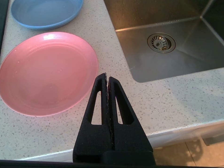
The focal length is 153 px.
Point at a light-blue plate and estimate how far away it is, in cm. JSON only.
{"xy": [46, 11], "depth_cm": 42.5}
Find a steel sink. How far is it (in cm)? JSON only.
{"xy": [186, 62], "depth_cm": 56.6}
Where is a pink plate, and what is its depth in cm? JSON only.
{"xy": [47, 73], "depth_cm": 31.3}
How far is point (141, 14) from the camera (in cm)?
63.4
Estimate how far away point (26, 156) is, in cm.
23.7
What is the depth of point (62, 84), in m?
0.301
